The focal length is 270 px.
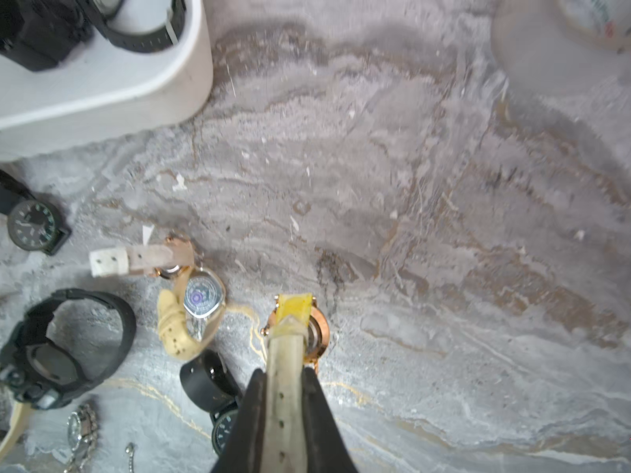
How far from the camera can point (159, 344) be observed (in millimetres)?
210

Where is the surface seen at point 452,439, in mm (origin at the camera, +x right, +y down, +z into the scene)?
(103, 146, 219)

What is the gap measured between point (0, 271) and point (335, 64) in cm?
34.6

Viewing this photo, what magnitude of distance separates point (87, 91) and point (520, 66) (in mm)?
369

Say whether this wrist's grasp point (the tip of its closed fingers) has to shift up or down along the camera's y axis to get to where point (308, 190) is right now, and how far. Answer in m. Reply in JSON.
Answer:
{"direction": "up", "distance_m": 0.086}

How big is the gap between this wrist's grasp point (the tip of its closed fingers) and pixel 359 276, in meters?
0.138

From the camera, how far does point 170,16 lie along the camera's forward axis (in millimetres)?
203

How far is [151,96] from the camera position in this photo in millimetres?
164

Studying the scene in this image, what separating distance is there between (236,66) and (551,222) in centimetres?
29.2

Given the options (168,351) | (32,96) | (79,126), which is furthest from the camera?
(32,96)

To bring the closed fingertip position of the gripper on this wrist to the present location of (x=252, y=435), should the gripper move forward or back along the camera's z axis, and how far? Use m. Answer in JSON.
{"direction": "back", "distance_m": 0.030}

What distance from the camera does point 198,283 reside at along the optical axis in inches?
8.11

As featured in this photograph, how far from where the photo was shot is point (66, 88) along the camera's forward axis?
218 millimetres

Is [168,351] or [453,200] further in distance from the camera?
[453,200]

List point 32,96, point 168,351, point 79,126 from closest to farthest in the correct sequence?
1. point 168,351
2. point 79,126
3. point 32,96

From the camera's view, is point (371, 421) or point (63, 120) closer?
point (63, 120)

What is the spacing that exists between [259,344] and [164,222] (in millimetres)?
127

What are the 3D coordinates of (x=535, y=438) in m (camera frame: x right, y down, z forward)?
(0.164, 0.142, 0.223)

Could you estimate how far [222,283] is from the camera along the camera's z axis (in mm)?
215

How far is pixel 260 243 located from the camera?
0.221 m

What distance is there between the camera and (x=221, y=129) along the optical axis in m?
0.225

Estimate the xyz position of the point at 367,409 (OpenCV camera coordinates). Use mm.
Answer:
(39, 127, 216)

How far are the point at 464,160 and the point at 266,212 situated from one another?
0.564 ft

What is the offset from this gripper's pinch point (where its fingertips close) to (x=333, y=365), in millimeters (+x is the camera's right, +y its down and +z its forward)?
(24, 47, 122)

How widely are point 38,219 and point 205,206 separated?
0.478 feet

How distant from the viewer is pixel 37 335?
0.598 feet
